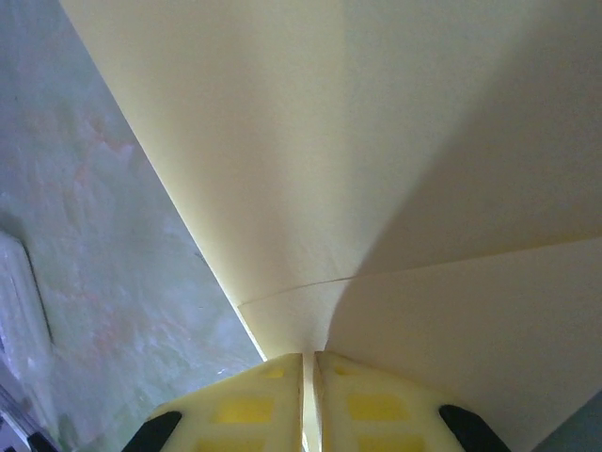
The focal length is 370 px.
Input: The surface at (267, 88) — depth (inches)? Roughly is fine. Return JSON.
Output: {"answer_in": 3}
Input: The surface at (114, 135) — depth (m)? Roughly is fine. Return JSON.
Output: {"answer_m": 0.12}
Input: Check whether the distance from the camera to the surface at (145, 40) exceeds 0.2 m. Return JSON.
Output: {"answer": false}
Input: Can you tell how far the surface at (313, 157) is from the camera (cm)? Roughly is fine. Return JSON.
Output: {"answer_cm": 8}
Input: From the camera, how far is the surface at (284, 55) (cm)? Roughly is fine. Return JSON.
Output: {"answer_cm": 7}
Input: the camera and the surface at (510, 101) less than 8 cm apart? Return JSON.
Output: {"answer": true}
